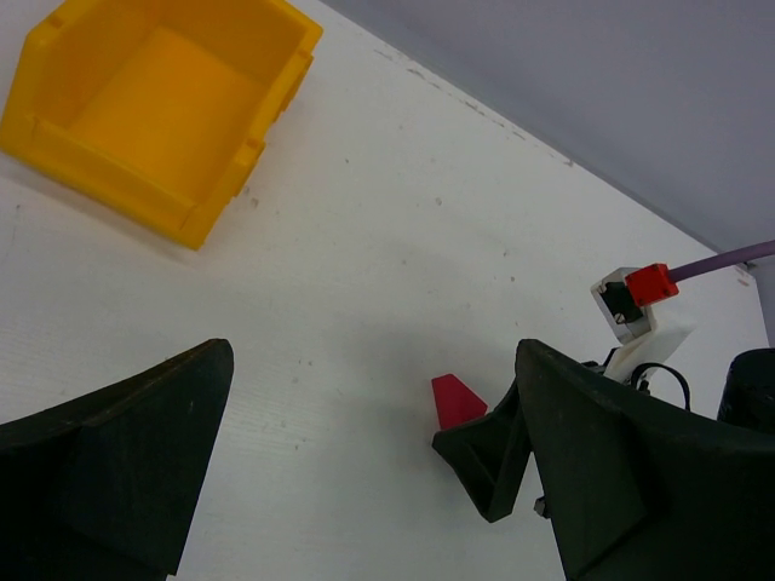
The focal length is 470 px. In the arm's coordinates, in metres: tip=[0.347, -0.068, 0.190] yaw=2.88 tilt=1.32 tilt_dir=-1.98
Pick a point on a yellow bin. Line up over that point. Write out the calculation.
Yellow bin: pixel (143, 102)
Where the gripper would land: (233, 443)
Gap right in the picture ≈ -0.099 m
Gap up in the picture ≈ 0.226 m
Picture right, in the arm's axes = (cos(yaw), sin(yaw)) = (cos(2.88), sin(2.88)) = (-0.966, 0.259)
Picture up, in the arm's axes = (-sin(yaw), cos(yaw)) = (-0.259, -0.966)
Move = gap right × picture right + gap up × picture up = -0.099 × (-0.966, 0.259) + 0.226 × (-0.259, -0.966) = (0.037, -0.244) m
Target = tip + move = (0.347, -0.068) + (0.037, -0.244) = (0.384, -0.312) m
Distance to move = √(0.037² + (-0.244)²) = 0.247 m
Lined up before moving (within 0.02 m)? 0.247 ≥ 0.02, so no
